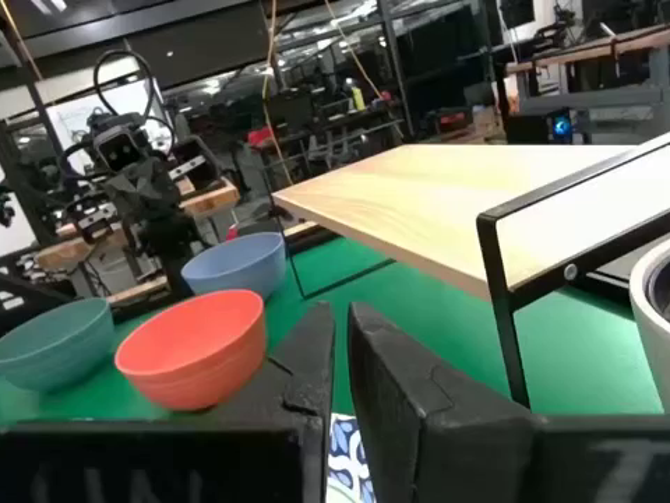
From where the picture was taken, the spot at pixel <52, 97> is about 3.272 m away.
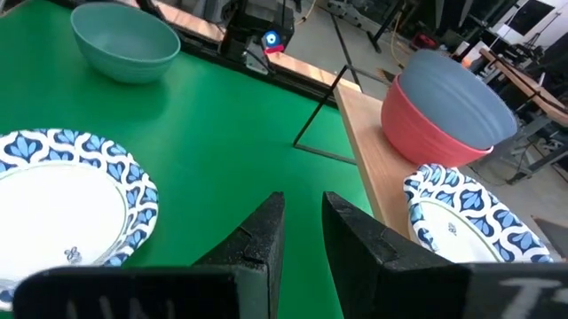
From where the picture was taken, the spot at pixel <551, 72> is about 3.279 m away.
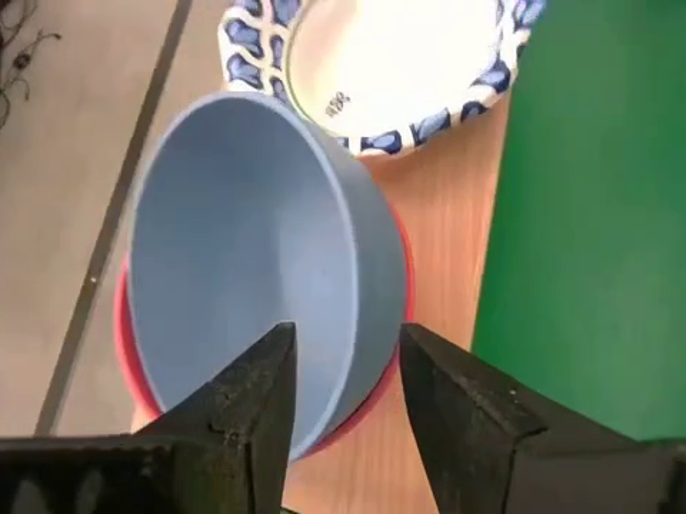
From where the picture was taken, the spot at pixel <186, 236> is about 0.223 m away.
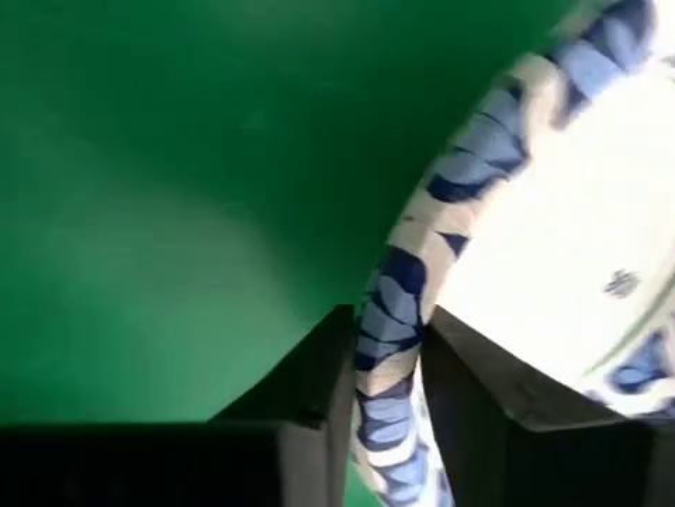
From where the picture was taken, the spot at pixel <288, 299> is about 0.142 m away.
